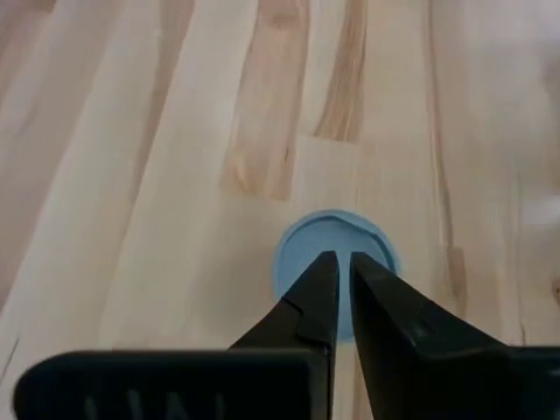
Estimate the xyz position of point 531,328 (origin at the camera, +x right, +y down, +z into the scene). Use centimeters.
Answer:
(14.8, 7.0, 21.0)

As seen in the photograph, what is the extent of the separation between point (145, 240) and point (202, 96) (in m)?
0.104

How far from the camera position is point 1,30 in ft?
0.872

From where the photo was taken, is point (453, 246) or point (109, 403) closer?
point (109, 403)

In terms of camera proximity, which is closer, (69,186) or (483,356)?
(483,356)

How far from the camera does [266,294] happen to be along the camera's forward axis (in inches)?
8.23

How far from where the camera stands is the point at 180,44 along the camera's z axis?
10.78 inches

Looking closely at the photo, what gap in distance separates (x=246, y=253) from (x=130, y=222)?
67 mm

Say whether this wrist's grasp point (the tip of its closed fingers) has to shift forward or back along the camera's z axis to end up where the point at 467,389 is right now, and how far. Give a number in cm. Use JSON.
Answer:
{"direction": "back", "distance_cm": 6.8}

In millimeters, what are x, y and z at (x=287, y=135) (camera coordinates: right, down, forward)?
(6, -49, 250)

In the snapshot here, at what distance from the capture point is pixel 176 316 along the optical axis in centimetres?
20.2

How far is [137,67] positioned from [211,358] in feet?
0.878

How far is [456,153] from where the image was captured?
0.254 meters

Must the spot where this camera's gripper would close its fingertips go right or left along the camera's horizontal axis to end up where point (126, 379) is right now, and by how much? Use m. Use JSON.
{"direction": "left", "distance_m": 0.034}

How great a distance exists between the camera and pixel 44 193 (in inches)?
8.81

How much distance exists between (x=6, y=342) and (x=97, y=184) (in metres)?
0.089

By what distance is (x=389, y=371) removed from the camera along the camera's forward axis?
68 millimetres

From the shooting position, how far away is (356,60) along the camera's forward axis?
0.281 metres

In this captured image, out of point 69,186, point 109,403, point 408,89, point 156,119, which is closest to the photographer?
point 109,403

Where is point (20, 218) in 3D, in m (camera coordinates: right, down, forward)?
(-0.139, 0.005, 0.217)

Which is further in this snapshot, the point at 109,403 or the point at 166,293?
the point at 166,293

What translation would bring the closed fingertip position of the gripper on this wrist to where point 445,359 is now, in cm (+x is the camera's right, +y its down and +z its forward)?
(0.1, 0.1, -6.0)

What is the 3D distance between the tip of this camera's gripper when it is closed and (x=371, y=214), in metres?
0.131

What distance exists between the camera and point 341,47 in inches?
11.24

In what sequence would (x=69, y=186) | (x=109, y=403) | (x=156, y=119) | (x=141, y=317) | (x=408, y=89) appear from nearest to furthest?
(x=109, y=403) < (x=141, y=317) < (x=69, y=186) < (x=156, y=119) < (x=408, y=89)

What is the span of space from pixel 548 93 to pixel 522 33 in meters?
0.065

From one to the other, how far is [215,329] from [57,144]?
145mm
